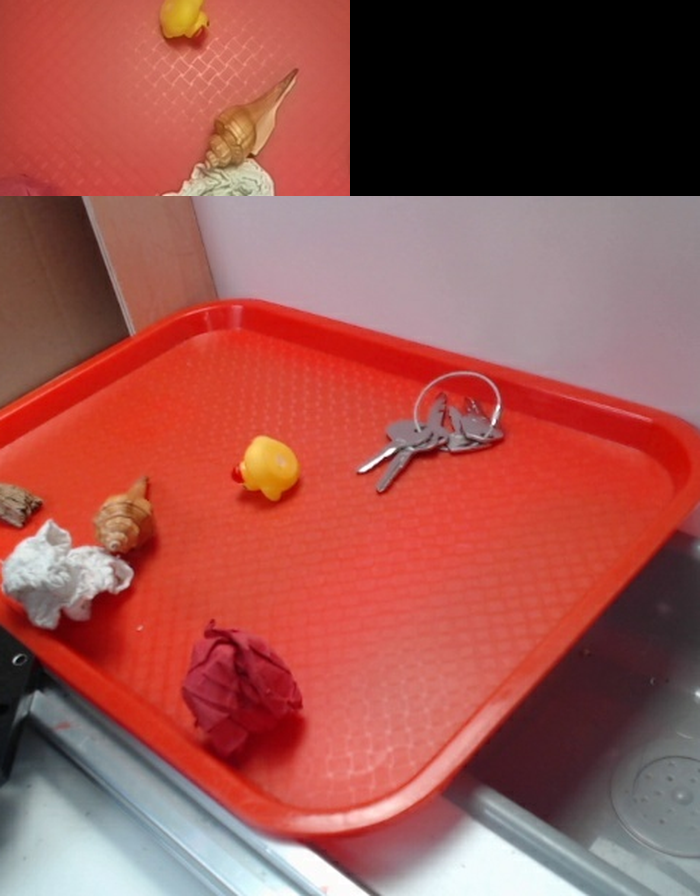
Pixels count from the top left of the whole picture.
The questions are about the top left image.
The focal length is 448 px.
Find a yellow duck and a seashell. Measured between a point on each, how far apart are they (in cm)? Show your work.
Yellow duck: at (182, 12), depth ≈ 26.8 cm
Seashell: at (249, 127), depth ≈ 26.5 cm
Difference in the image plane ≈ 8.0 cm
Depth difference = 26.8 - 26.5 = 0.3 cm
Distance = √(difference in the image plane² + depth difference²) = √(8.0² + 0.3²) = 8.0 cm
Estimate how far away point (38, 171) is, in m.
0.278
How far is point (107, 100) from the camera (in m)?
0.282
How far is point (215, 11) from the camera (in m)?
0.287
